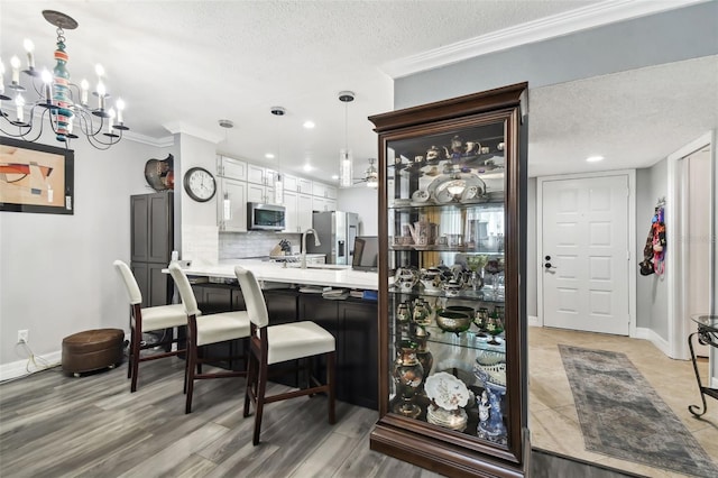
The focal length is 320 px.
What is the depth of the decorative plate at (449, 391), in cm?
194.0
